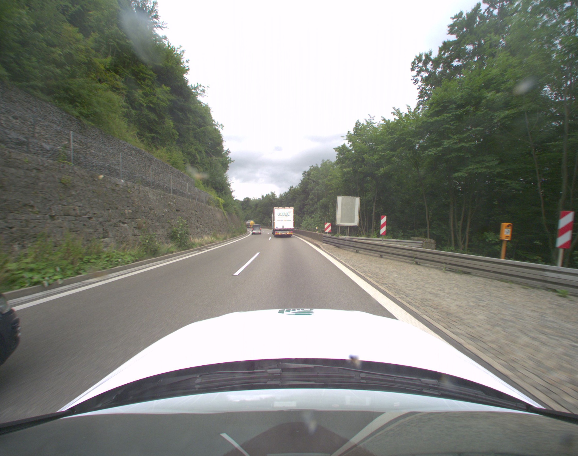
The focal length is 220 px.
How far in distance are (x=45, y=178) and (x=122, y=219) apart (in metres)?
3.11

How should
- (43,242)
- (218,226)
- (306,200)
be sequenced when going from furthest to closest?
(306,200), (218,226), (43,242)

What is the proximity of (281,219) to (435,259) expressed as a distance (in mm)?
19676

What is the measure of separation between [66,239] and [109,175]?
4979 mm

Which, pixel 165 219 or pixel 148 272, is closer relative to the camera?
pixel 148 272

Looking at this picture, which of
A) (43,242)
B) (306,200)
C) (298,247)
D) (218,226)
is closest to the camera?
(43,242)

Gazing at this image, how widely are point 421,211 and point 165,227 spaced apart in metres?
25.8

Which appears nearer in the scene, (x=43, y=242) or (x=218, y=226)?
(x=43, y=242)

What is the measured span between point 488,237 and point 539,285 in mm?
9360

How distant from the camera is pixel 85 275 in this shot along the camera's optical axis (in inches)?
257

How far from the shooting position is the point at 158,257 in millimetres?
10802

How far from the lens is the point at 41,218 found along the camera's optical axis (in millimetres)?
6633

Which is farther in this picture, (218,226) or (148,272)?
(218,226)

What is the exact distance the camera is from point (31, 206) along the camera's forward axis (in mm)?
6503

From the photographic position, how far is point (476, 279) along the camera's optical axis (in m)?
6.84

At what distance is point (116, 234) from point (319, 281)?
9.03 metres

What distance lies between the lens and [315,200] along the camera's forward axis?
60.5 meters

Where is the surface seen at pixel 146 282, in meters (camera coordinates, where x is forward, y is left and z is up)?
(6.31, 4.28, -1.60)

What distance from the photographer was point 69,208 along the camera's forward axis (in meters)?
7.55

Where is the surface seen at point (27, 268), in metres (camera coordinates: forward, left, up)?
(5.55, 6.80, -1.06)

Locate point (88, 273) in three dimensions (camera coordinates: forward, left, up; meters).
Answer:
(6.66, 6.30, -1.42)

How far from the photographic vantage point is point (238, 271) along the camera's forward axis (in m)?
7.52

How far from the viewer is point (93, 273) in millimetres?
6917
